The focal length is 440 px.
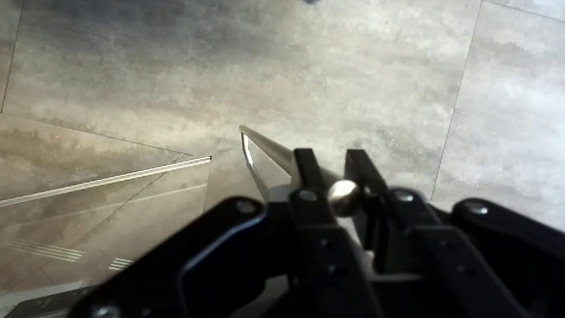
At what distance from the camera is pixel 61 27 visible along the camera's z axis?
834 millimetres

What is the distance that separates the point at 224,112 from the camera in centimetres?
90.1

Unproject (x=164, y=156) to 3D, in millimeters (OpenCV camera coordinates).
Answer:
(-245, -4, 894)

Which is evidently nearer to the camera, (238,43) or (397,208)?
(397,208)

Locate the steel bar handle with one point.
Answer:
(272,149)

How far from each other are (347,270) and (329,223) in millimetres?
25

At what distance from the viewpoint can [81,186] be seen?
2.874 feet

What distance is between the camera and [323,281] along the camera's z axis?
0.087 m

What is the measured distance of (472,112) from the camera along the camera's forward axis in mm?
973

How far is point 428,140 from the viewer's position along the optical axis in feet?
3.177

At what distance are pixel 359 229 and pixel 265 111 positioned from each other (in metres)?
0.763

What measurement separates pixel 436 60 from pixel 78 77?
0.745 meters

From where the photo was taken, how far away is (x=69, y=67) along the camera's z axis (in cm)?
84.5

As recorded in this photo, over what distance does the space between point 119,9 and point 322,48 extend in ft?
1.380

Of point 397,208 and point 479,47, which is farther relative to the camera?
point 479,47

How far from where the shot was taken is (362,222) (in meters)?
0.158

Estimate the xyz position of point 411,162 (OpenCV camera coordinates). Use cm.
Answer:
(27.6, 0.7, 96.9)

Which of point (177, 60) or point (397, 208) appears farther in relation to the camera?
point (177, 60)
